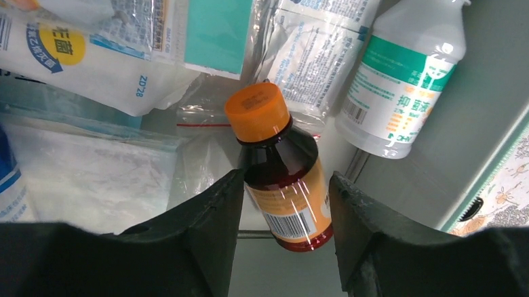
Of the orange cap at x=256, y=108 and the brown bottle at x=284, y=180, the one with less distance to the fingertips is the brown bottle.
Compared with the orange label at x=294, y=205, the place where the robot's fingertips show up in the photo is higher.
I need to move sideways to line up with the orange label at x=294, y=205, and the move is 0.005 meters right.
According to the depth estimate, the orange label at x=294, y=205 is 0.148 meters from the camera.
